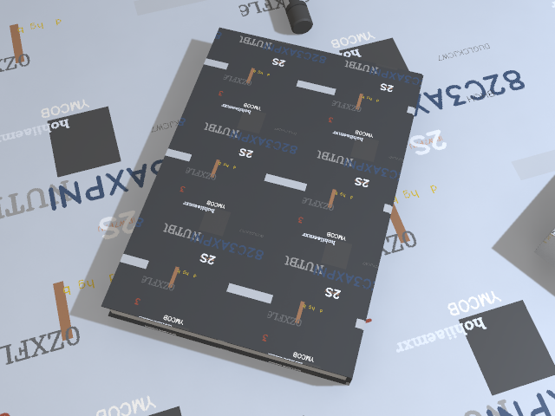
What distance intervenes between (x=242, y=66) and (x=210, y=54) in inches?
0.88

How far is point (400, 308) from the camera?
0.363m

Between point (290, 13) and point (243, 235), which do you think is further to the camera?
point (290, 13)

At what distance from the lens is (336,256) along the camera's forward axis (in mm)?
357

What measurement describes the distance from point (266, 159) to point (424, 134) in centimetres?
10.3

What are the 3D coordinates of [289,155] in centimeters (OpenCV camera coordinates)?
(0.7, -3.0, 38.6)

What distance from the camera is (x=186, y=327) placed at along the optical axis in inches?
13.36

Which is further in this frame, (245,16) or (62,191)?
(245,16)

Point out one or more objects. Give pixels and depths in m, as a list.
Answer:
- book [271,205]: 0.371 m

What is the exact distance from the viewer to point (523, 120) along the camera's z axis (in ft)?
1.374

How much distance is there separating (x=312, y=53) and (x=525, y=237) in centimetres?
17.0

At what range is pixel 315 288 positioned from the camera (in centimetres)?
34.9

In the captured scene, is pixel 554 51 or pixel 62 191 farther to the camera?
pixel 554 51

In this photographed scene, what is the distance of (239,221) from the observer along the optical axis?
0.366 meters

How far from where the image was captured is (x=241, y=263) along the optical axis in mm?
355

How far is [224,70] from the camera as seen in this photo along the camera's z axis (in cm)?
41.3

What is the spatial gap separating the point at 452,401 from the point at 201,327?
0.134 m

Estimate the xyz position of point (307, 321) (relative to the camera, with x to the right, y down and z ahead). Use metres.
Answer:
(0.015, 0.058, 0.341)
